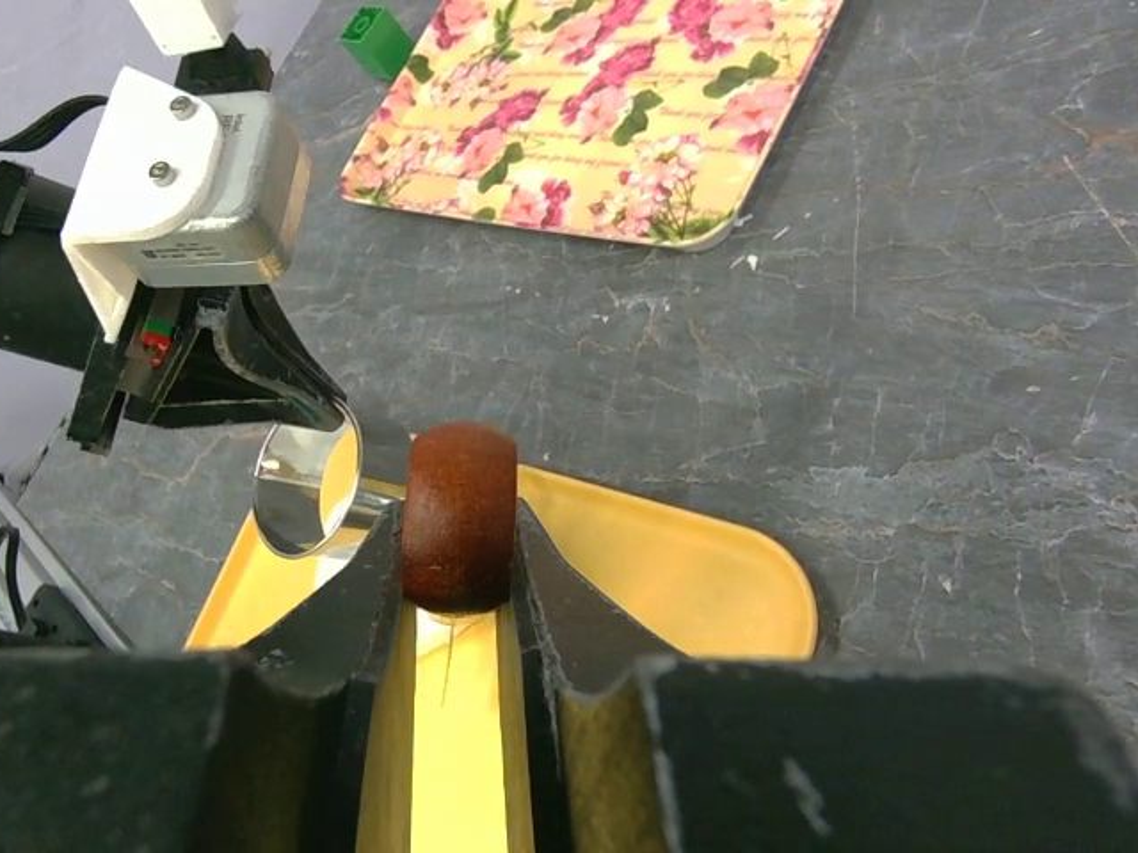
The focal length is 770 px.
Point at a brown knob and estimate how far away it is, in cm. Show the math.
Location: (463, 454)
Edge pixels: (453, 616), (464, 424)
Span in the image = √((464 - 453)² + (616 - 424)²) = 192 px
Real span ≈ 2.6 cm
Distance from the camera = focal length × real span / span in the image = 770 × 2.6 / 192 = 10.4 cm
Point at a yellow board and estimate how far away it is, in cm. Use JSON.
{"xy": [705, 578], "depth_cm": 29.9}
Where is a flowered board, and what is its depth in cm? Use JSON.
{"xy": [584, 114], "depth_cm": 43.7}
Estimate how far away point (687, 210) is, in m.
0.373
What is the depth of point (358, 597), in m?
0.094
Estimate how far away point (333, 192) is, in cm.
56.2
